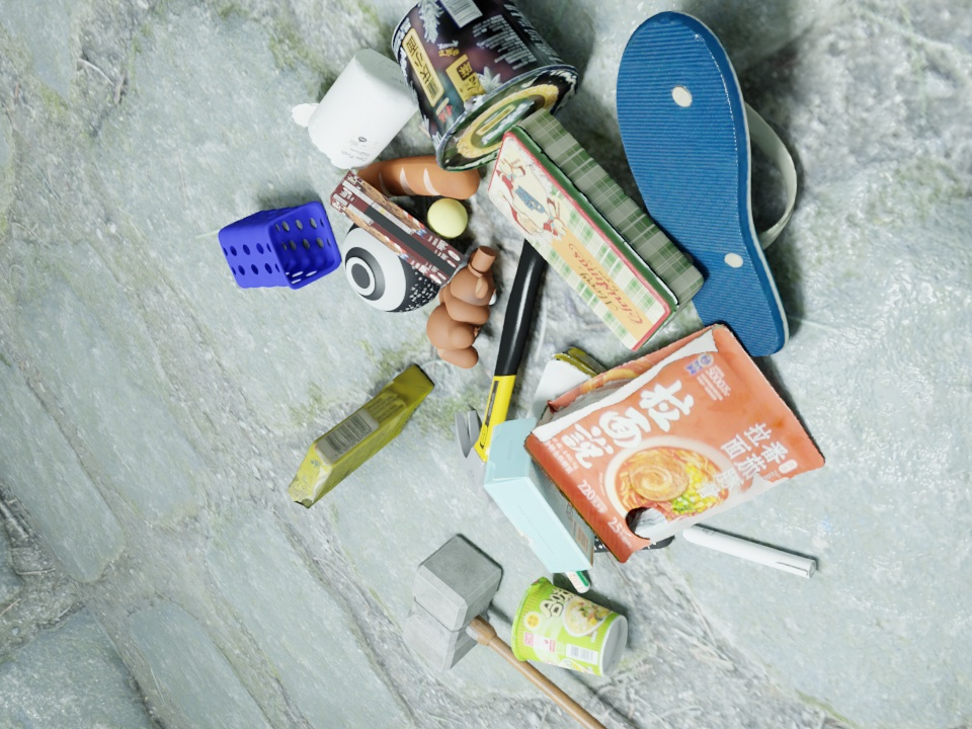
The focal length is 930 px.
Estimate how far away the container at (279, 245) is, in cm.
110.3
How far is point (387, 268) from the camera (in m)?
0.975
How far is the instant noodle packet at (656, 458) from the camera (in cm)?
84.8
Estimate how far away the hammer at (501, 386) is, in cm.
96.1
